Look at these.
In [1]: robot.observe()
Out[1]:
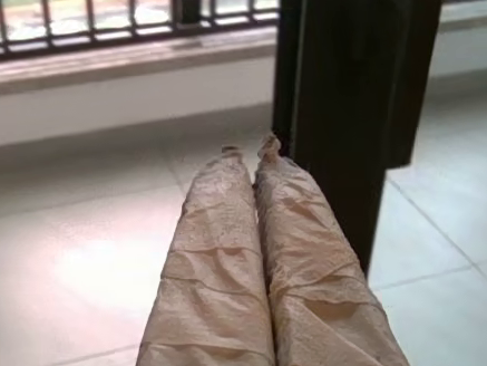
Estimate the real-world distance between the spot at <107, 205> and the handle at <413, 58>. 1.53 metres
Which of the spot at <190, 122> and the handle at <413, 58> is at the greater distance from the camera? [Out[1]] the spot at <190, 122>
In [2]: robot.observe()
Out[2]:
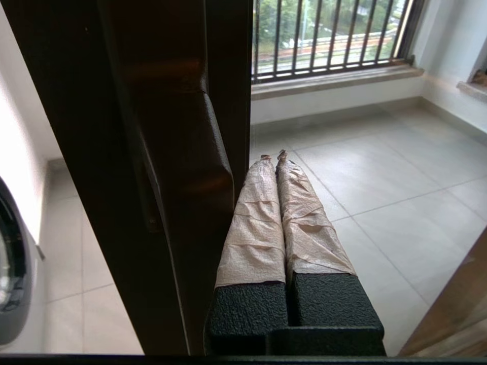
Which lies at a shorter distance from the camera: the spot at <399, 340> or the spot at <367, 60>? the spot at <399, 340>
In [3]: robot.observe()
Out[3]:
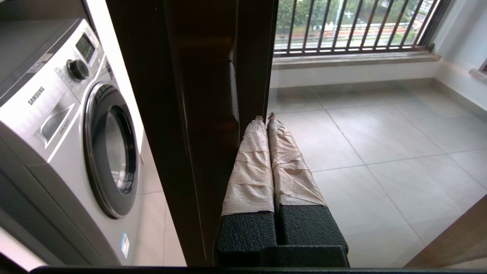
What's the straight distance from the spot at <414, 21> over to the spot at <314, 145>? 1.49 metres
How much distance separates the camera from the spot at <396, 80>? 2.19 metres
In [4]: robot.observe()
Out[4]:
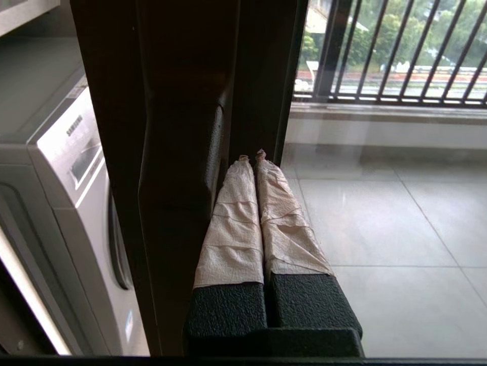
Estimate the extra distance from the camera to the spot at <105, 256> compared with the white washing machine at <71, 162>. 0.11 metres
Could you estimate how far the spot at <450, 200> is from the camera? 1.76 metres
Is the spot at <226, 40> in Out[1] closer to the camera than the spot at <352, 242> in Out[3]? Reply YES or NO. NO
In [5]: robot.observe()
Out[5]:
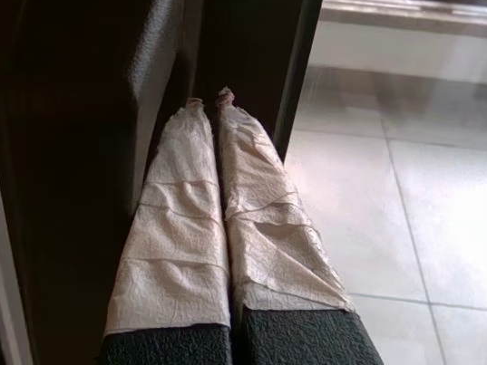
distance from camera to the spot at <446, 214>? 1.58 metres
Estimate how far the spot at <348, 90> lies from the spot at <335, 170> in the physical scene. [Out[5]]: 0.35 metres
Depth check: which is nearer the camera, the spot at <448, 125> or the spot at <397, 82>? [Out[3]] the spot at <448, 125>
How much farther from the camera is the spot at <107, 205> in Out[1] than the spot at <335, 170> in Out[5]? 0.30 metres
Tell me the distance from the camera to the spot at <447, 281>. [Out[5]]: 1.43 metres
